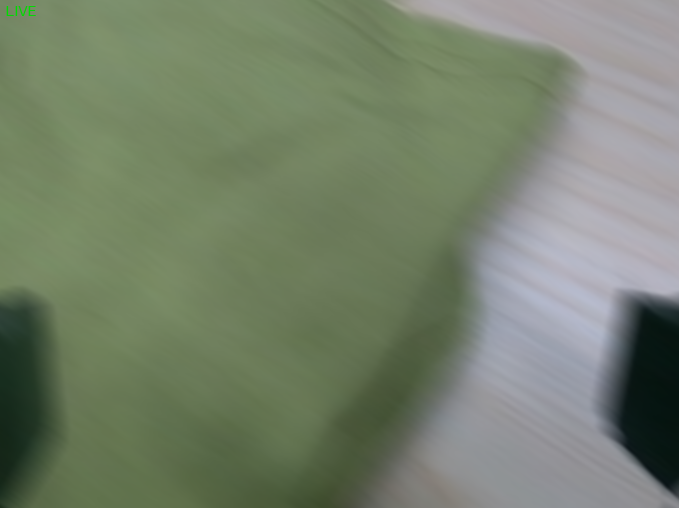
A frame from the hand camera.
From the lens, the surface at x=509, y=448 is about 142 mm away.
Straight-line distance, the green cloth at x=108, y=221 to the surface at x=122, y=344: 36 mm.
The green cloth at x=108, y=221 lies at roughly 151 mm from the camera.
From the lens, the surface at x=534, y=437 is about 143 mm away.
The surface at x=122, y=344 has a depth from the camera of 133 mm.
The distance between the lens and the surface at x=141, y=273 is 143 mm.
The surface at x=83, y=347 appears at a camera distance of 133 mm.
